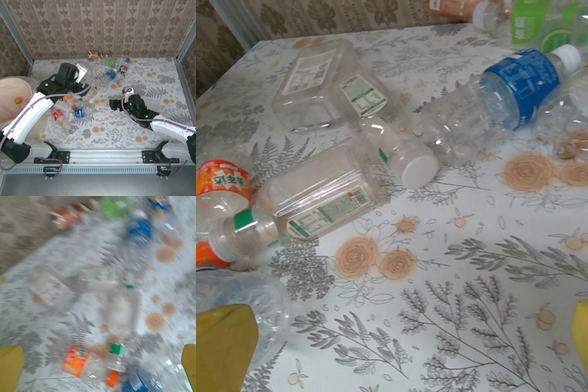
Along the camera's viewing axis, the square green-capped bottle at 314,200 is 27.8 centimetres out.
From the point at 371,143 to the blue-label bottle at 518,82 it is 14.7 centimetres.
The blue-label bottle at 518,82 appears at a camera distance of 26.8 centimetres.
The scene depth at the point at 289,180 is 29.0 centimetres.
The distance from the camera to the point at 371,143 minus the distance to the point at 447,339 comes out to 9.9 centimetres.
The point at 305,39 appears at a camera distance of 63.3 centimetres.
